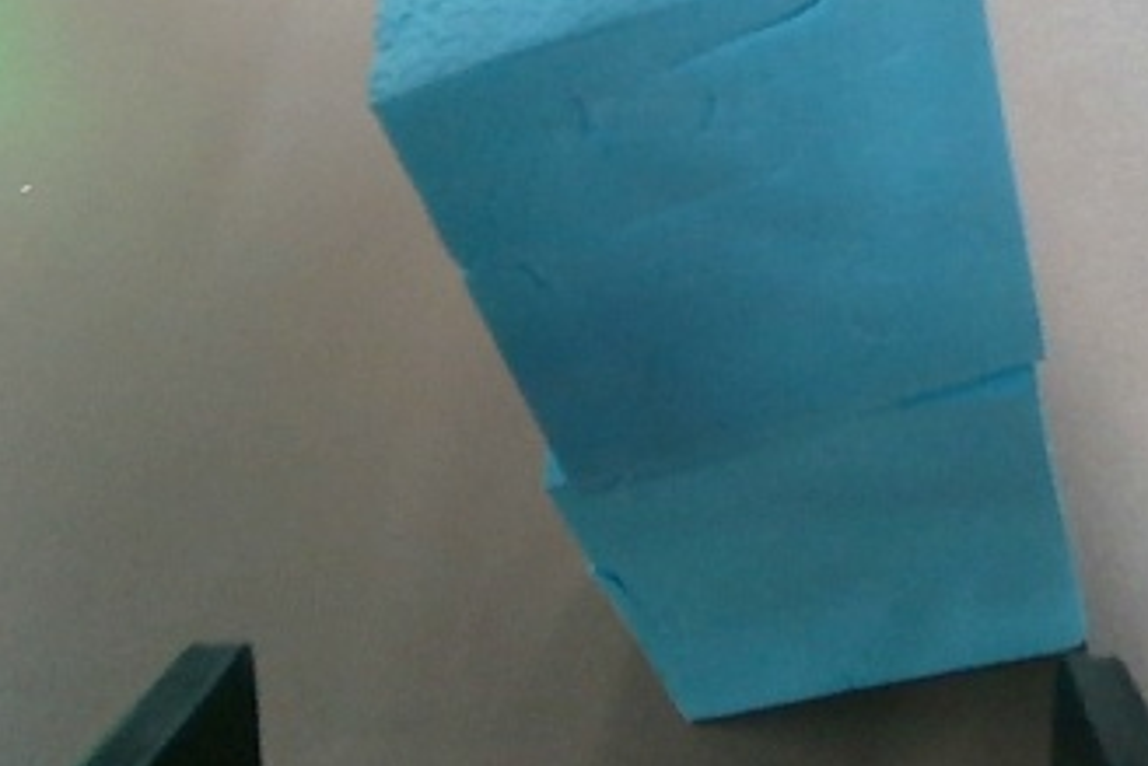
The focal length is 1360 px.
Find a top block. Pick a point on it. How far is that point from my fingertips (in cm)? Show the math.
Where the fingertips would meet: pixel (668, 683), depth ≈ 16.4 cm
Top block: pixel (698, 117), depth ≈ 13.4 cm
Forward = object depth − fingertip depth = 13.4 − 16.4 = -3.0 cm
Right of the fingertips ≈ 0.5 cm
Down from the fingertips ≈ -6.7 cm
Straight-line distance = √(forward² + right² + down²) = √((-3.0)² + 0.5² + (-6.7)²) = 7.4 cm
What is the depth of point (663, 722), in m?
0.209
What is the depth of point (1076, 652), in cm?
20.1
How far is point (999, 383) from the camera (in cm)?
16.5
